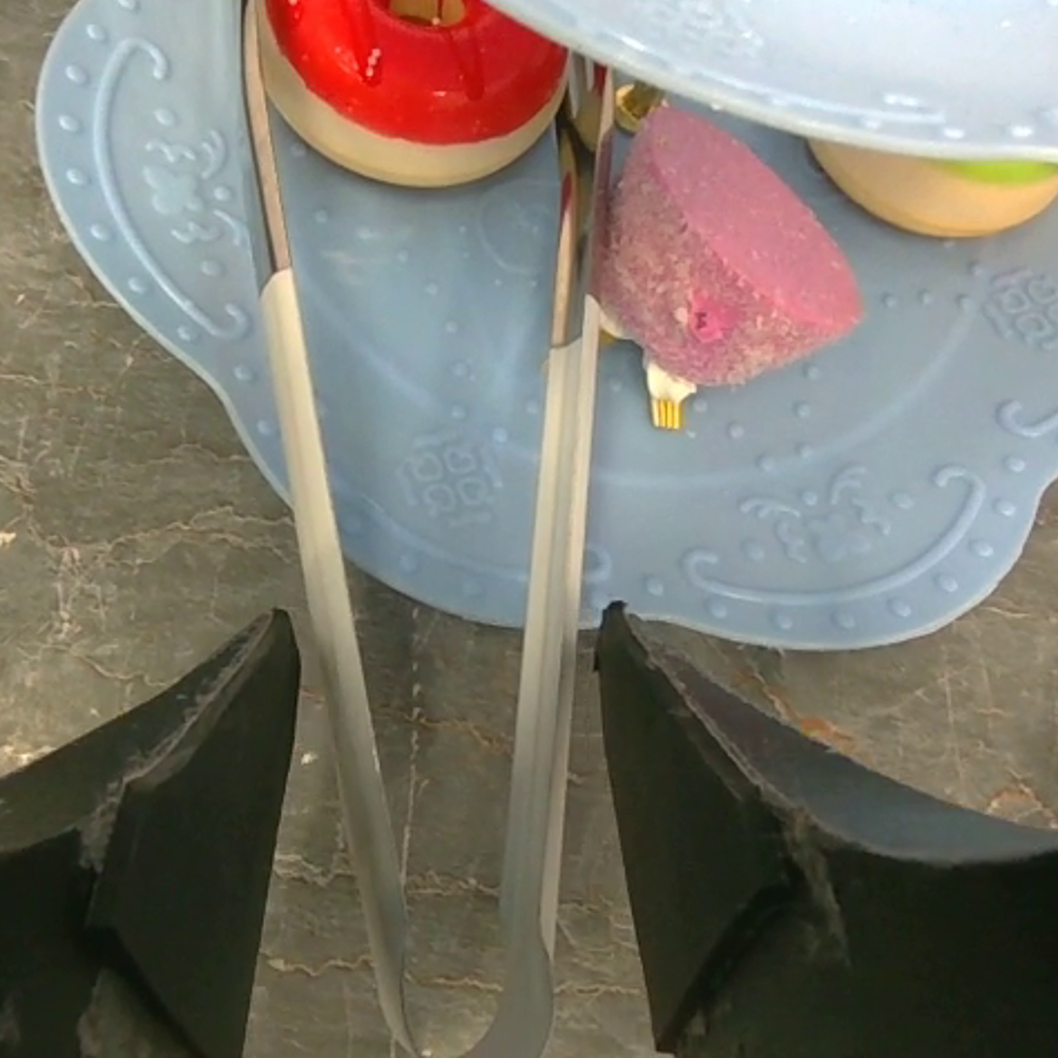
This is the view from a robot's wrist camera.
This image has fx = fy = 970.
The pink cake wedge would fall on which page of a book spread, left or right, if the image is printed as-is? right
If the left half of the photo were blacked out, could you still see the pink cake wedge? yes
